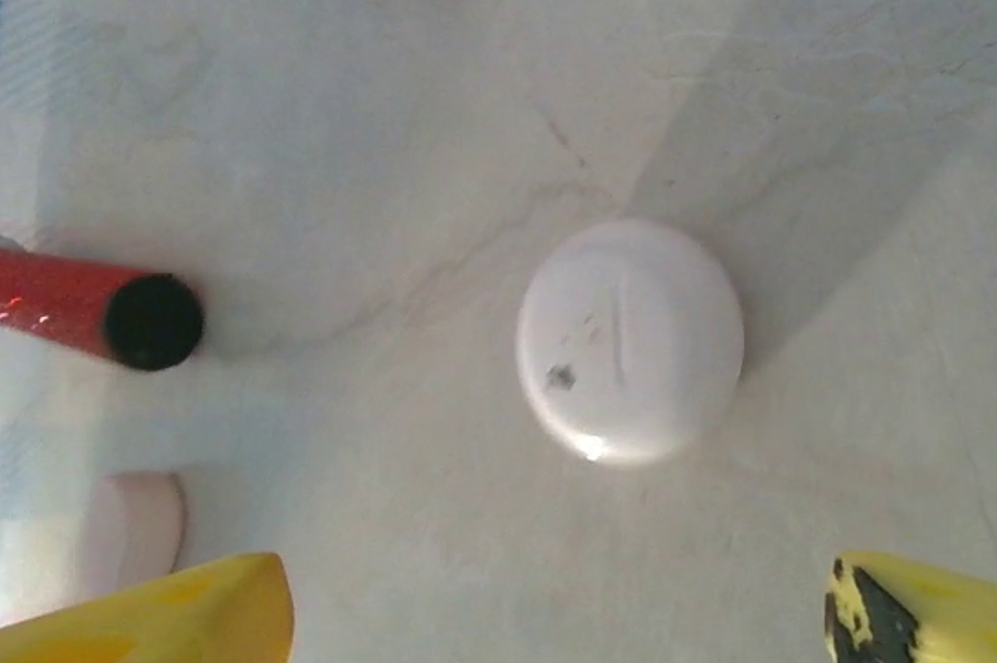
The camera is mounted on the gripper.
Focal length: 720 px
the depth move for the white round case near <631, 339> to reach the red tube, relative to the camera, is farther
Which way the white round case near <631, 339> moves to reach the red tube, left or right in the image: left.
